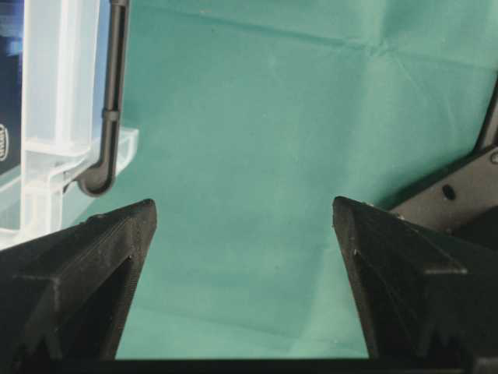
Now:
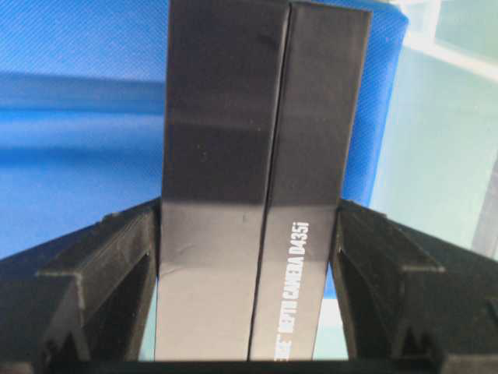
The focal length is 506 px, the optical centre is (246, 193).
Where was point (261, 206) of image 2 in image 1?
out of view
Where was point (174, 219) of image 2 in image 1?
out of view
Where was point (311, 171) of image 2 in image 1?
out of view
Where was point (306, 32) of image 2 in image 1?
out of view
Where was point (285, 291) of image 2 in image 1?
out of view
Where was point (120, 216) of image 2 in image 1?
on the gripper
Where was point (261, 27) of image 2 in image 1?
out of view
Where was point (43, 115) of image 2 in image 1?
out of view
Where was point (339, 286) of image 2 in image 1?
on the gripper
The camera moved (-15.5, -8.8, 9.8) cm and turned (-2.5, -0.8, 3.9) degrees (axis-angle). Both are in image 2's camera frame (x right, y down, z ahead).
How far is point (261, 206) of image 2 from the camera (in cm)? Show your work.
In image 1: out of view, so can't triangulate
Depth by eye ≈ 14.2 cm
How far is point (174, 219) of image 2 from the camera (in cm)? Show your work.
In image 1: out of view, so can't triangulate
Depth by eye ≈ 14.3 cm
